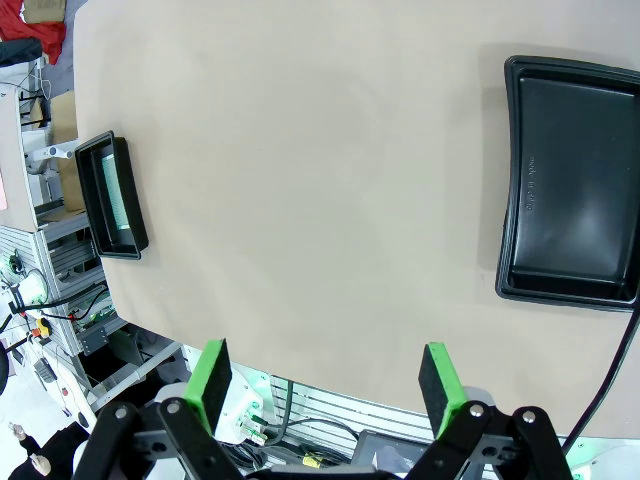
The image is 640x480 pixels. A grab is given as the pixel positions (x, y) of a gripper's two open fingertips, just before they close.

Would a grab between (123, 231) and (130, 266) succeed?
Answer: Yes

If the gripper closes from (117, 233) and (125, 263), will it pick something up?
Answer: Yes

